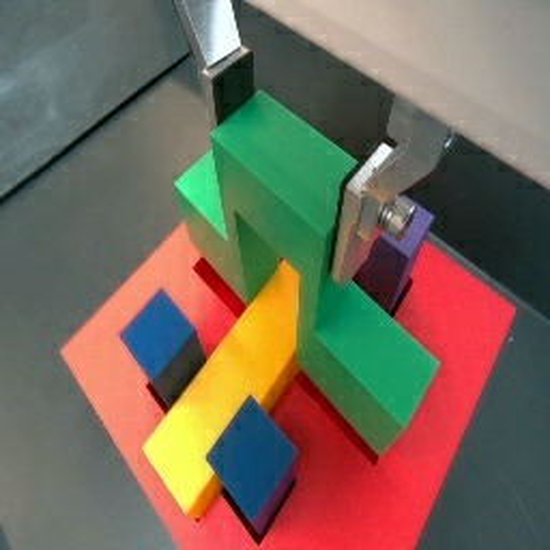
Operator: How far back from the lens is the surface at column 164, row 334? Give it in inches. Write numbers in words.
Robot: Seven inches
Operator: How long would a straight line from the surface at column 185, row 149 to the surface at column 35, row 460 be? Give it in inches. Write numbers in words.
Robot: Eleven inches
Operator: Say whether the surface at column 185, row 149 sits closer to the lens than the surface at column 65, row 364 does. Answer yes or no.
Robot: No
Operator: Between the surface at column 267, row 192 and the surface at column 417, row 56, which is nearer the lens?
Robot: The surface at column 417, row 56
